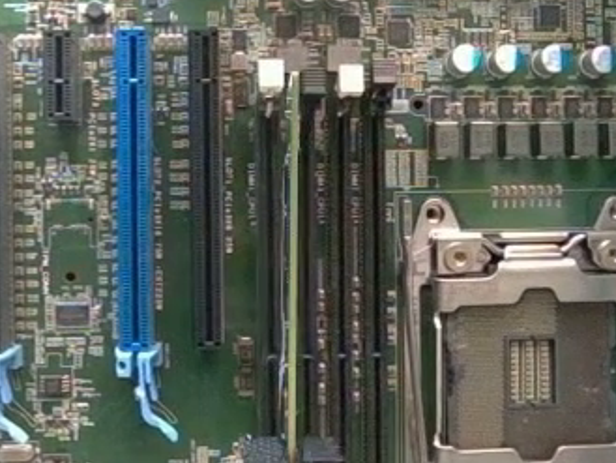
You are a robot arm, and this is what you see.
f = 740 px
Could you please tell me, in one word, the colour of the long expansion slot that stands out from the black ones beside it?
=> Blue
Compute the depth of the spot at pixel <457, 407> in camera coordinates. Tell me briefly.
=> Depth: 22.5cm.
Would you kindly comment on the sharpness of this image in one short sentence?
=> The image is slightly soft, so the small printed text is hard to read.
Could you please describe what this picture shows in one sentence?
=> It is a view of a green computer motherboard with several expansion slots, a row of memory slots with one module standing in them, and a processor socket with a metal frame on the right.
Could you work out the distance between the spot at pixel <336, 218> and the CPU socket near <534, 357>? Tell me briefly.
=> It's about 7.3cm.
Camera-to-CPU socket near <534, 357> range? Tell me briefly.
=> Somewhere near 22.8cm.
How far does the camera sit from the spot at pixel <167, 122>? Tell me briefly.
=> I'd estimate 21.3cm.
